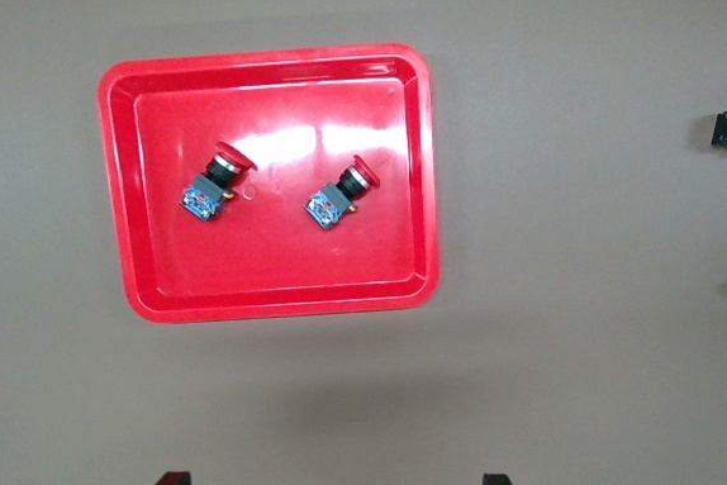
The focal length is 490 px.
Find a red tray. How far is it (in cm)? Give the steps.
Location: (299, 109)
Edge pixels: (111, 194), (434, 173)
Size in the image = √((434 - 111)² + (194 - 173)²) = 324 px
True size ≈ 32.8 cm
Depth = focal length × true size / size in the image = 490 × 32.8 / 324 = 49.6 cm
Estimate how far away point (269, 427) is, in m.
0.569
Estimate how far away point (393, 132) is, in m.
0.515
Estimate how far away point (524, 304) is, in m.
0.547
